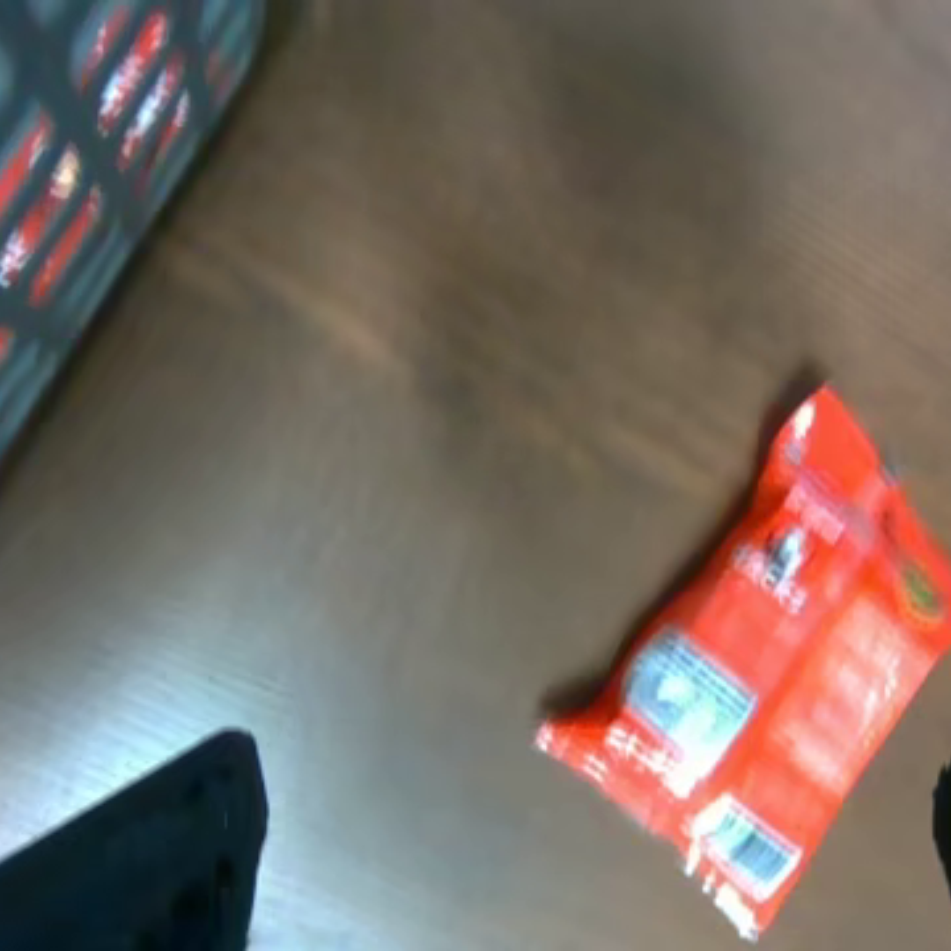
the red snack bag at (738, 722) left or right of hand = right
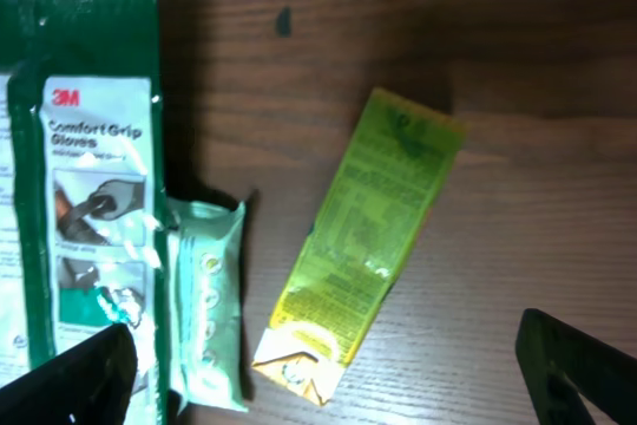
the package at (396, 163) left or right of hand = right
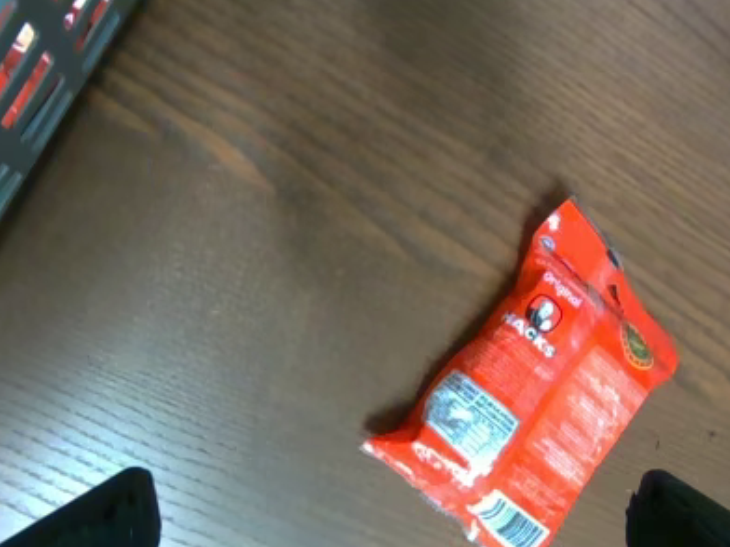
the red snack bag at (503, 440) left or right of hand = right
